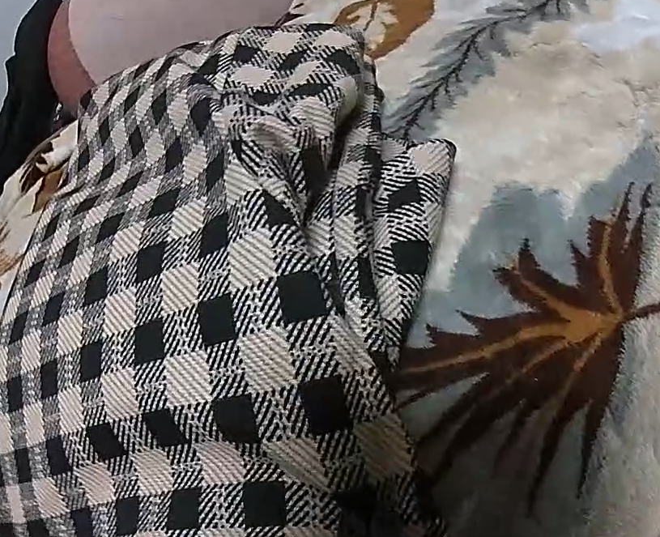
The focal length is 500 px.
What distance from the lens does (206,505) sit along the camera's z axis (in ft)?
0.39

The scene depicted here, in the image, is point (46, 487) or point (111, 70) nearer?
point (46, 487)

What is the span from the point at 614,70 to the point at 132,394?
0.714 ft

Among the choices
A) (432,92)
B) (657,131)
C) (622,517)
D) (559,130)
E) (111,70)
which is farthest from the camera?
(111,70)

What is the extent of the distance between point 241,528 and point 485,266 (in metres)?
0.11

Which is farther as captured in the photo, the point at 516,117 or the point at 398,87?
the point at 398,87

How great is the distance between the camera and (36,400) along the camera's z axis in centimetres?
16.1

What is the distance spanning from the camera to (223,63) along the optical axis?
217 mm

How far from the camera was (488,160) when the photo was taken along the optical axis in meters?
0.20

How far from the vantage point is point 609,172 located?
157 mm

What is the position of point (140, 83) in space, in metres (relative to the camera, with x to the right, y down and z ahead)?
(-0.098, -0.102, 0.238)

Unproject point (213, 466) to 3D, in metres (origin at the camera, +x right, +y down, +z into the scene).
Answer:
(-0.032, 0.052, 0.125)

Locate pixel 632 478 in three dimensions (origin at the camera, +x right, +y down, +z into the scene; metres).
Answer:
(0.070, 0.045, 0.092)

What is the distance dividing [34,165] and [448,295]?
1.927ft

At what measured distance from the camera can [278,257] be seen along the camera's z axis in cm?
14.2

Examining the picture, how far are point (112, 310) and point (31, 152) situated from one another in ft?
1.83

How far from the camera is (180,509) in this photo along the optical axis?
0.402ft

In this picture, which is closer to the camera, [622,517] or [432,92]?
[622,517]

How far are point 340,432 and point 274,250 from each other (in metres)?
0.06

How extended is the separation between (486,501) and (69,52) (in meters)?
0.69

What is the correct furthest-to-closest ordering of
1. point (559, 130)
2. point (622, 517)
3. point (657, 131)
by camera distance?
point (559, 130)
point (657, 131)
point (622, 517)

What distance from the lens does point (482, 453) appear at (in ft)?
0.41

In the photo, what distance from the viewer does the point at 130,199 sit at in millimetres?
198
